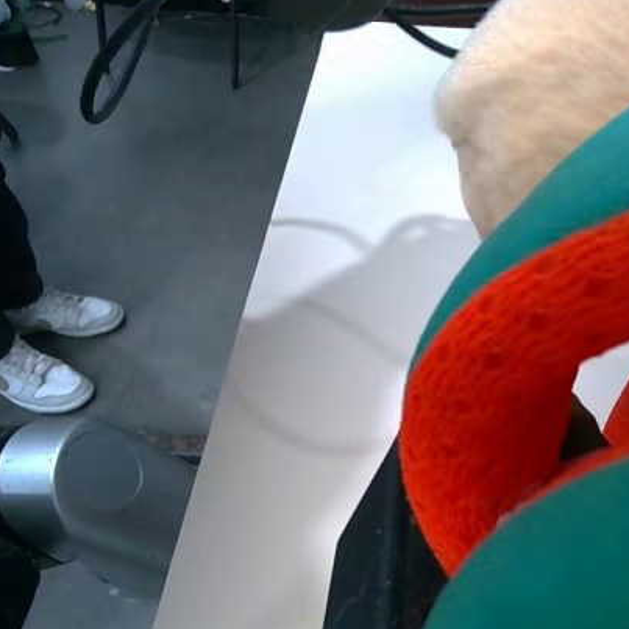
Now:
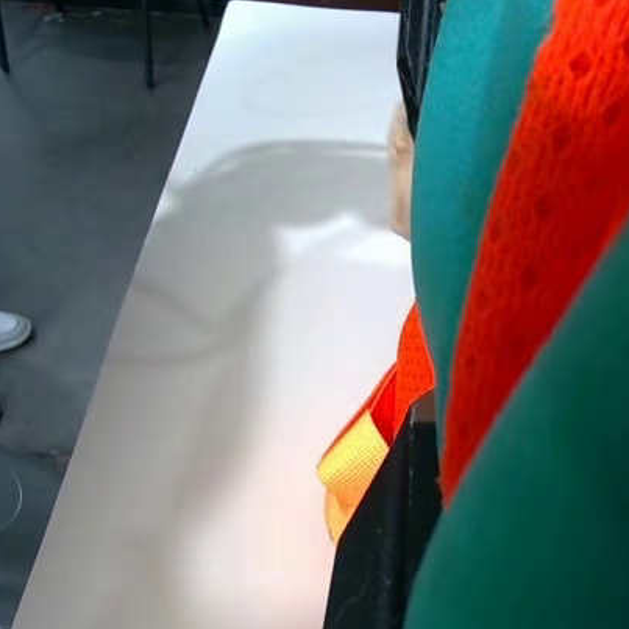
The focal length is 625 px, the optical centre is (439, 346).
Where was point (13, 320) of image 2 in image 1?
[108, 307]
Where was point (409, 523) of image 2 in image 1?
on the gripper
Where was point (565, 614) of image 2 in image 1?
out of view
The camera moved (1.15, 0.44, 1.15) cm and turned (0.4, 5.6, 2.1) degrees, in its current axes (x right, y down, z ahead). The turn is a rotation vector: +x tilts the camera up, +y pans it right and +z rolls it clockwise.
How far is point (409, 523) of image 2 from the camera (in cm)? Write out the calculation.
In image 1: it moves with the camera, so can't triangulate
Depth ≈ 6.7 cm
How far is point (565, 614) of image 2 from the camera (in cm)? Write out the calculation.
In image 1: out of view, so can't triangulate
Depth ≈ 5.2 cm
